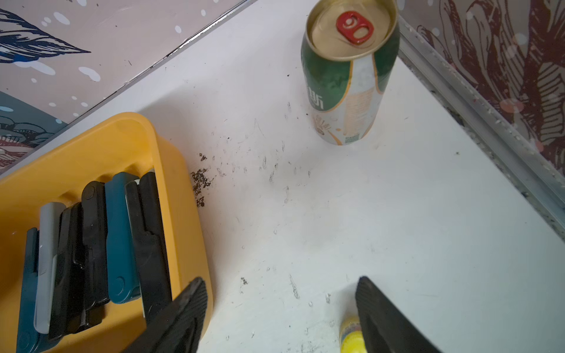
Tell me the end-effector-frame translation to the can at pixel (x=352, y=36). Right 0.042 m, up 0.104 m and forward 0.081 m.
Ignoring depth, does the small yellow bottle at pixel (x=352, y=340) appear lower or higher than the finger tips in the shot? Lower.
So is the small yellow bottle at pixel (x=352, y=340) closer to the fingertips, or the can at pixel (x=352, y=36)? The small yellow bottle.
